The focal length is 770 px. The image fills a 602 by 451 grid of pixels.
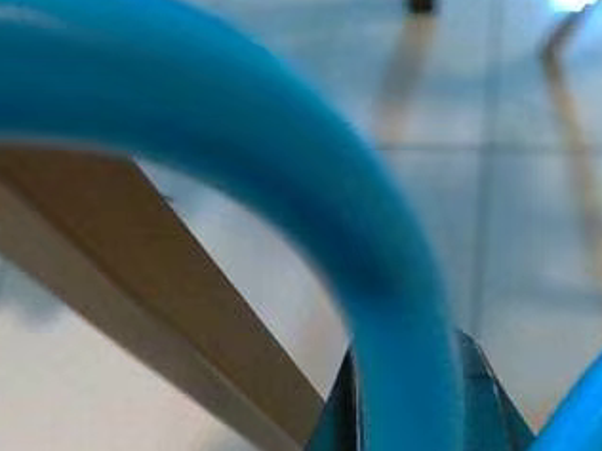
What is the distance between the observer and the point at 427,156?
2.883ft

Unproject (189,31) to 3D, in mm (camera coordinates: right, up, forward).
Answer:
(-7, 13, 51)

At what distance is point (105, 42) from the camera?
0.049 meters

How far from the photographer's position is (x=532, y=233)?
795 millimetres

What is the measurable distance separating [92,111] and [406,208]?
0.025 metres

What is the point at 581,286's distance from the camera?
2.464 feet

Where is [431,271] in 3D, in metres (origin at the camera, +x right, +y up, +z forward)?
(0.011, -0.004, 0.062)

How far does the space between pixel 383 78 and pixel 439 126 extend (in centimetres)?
10.7

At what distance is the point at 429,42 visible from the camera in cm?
96.2

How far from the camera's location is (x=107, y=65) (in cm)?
4.9

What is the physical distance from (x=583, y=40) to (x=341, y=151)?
0.917 metres

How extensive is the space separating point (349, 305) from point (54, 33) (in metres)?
0.029

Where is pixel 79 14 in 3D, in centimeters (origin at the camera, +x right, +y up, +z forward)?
(-1.4, 1.3, 4.8)

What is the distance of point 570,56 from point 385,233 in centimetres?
90.1

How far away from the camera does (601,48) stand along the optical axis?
2.870 feet

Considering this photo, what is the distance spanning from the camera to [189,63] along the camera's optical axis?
0.051 metres

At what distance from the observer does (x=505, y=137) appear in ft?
2.818
